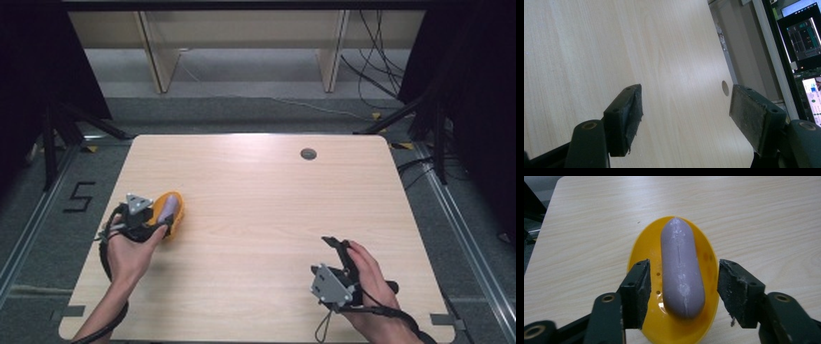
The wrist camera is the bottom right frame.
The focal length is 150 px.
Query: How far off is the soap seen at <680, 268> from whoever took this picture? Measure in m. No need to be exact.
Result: 0.12
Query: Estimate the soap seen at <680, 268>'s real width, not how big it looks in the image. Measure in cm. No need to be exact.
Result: 3
